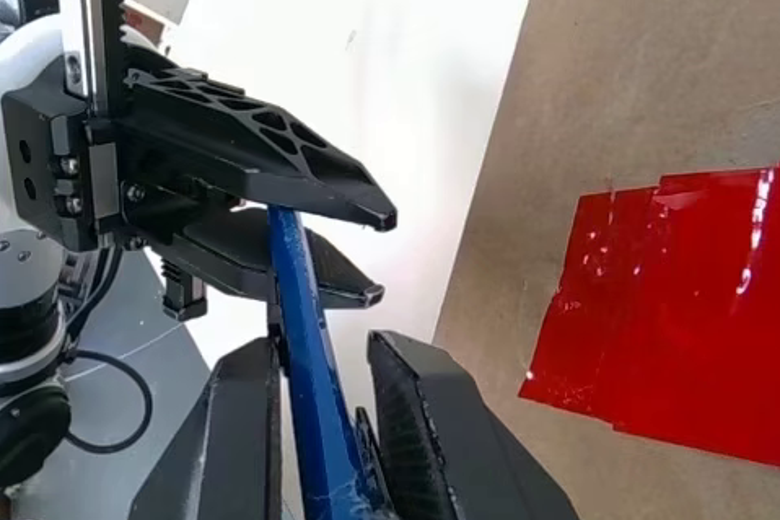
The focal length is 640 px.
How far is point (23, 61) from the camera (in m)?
0.159
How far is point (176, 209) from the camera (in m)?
0.165
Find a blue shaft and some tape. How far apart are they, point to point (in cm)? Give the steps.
Blue shaft: pixel (298, 321), depth ≈ 10.1 cm
Tape: pixel (696, 305), depth ≈ 11.2 cm
Offset across the image ≈ 7.0 cm
Depth offset = 11.2 − 10.1 = 1.1 cm
Straight-line distance = √(offset across the image² + depth offset²) = √(7.0² + 1.1²) = 7.1 cm
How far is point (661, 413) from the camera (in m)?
0.113
